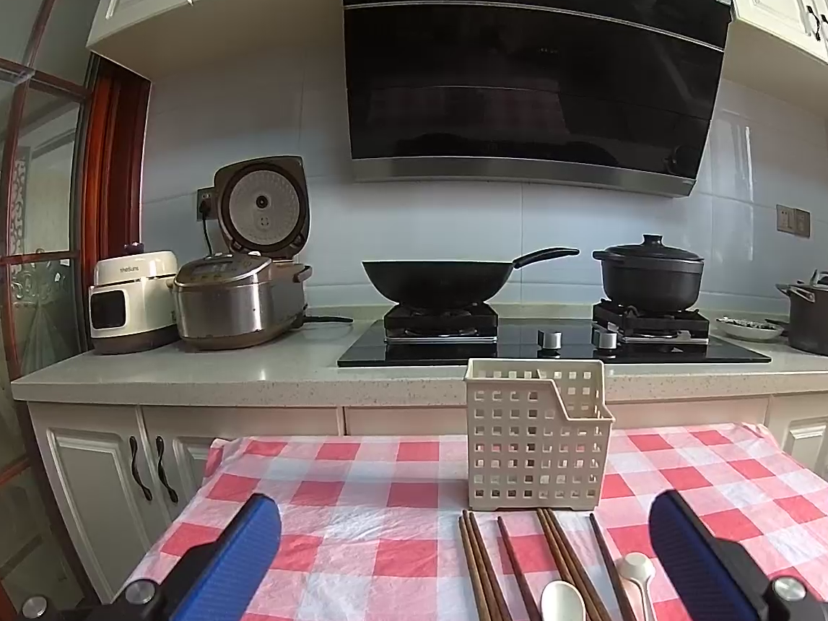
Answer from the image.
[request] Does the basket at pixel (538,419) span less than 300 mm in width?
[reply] yep
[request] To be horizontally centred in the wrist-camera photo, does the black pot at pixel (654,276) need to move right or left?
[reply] left
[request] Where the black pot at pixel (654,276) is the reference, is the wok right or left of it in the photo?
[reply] left
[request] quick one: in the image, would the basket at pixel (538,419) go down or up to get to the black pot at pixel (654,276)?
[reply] up
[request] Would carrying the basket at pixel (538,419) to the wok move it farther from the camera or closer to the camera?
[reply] farther
